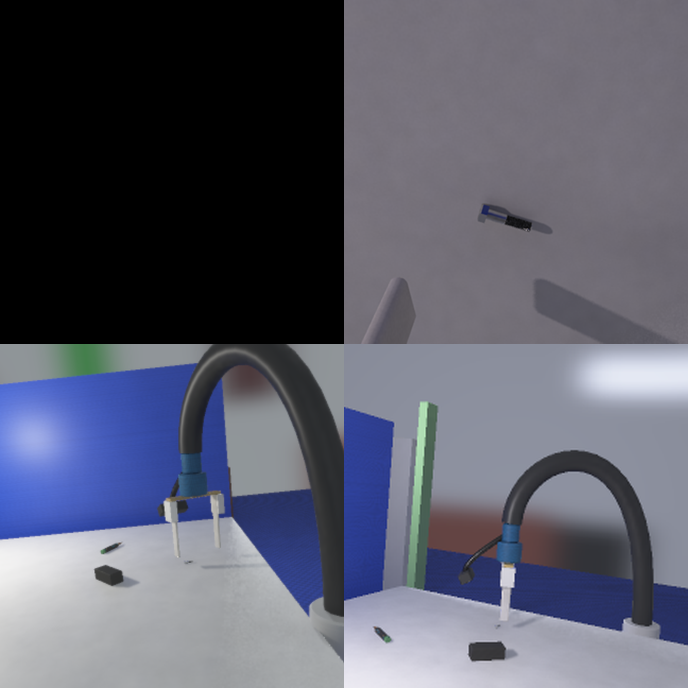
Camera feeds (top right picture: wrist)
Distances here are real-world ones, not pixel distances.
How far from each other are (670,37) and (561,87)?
0.033 m

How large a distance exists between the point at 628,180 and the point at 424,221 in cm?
7.6

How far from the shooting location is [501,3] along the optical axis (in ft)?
0.302

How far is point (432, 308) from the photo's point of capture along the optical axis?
0.510 ft

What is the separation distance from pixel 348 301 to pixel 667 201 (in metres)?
0.141

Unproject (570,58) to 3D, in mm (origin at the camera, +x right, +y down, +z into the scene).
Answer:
(16, -33, 98)

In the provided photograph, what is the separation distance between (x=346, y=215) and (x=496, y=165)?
6.1 cm

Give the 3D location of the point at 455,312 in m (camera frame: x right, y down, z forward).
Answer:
(-0.027, 0.063, 0.156)

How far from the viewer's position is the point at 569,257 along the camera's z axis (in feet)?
0.445

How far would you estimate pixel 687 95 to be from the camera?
0.332ft

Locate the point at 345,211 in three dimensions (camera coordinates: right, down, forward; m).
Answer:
(-0.063, 0.015, 0.130)

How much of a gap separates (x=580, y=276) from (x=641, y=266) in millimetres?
25

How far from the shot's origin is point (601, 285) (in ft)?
0.469

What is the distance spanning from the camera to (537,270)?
140 millimetres

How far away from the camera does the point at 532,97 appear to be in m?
0.104

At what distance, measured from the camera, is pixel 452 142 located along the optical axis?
0.373 feet

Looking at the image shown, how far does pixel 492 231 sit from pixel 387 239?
41 mm

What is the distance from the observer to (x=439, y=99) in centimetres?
10.6
